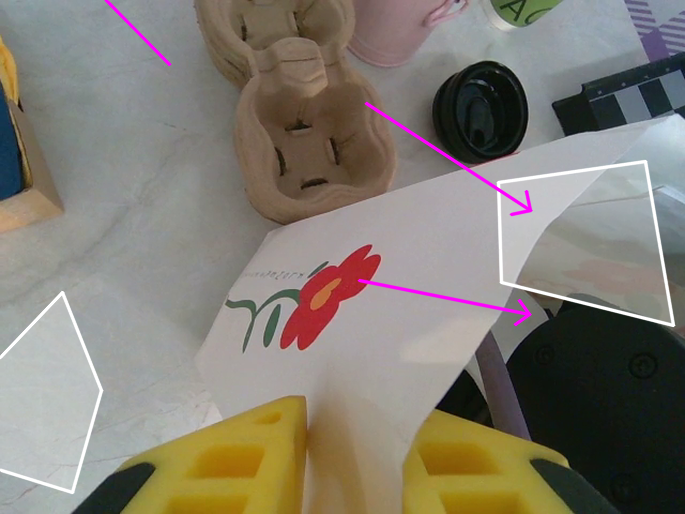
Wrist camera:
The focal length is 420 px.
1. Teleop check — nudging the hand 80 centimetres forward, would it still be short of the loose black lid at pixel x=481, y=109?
Nope
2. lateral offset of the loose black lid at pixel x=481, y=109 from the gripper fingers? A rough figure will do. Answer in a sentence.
It comes to 14 centimetres right.
